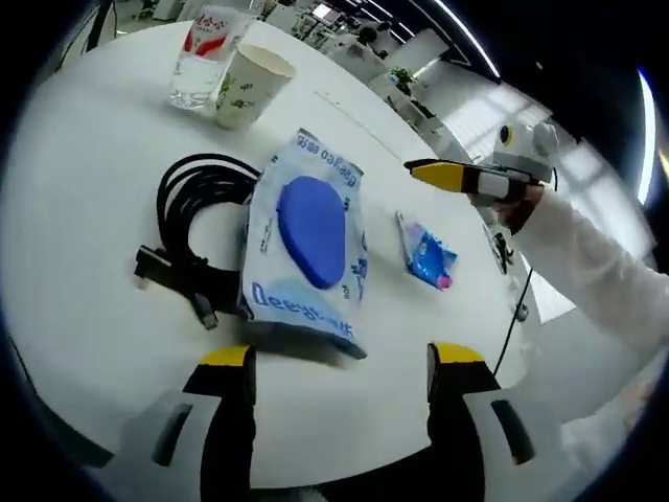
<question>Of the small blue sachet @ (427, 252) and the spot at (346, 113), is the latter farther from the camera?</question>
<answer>Yes.</answer>
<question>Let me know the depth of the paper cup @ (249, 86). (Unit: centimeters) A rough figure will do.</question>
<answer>About 14 centimeters.</answer>
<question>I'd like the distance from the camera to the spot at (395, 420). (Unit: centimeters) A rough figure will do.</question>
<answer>About 17 centimeters.</answer>
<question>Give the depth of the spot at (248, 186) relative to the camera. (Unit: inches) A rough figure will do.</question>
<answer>About 7 inches.</answer>
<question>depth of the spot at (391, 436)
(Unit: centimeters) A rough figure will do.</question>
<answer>About 16 centimeters.</answer>
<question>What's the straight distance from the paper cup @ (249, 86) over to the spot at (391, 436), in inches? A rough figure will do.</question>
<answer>About 14 inches.</answer>
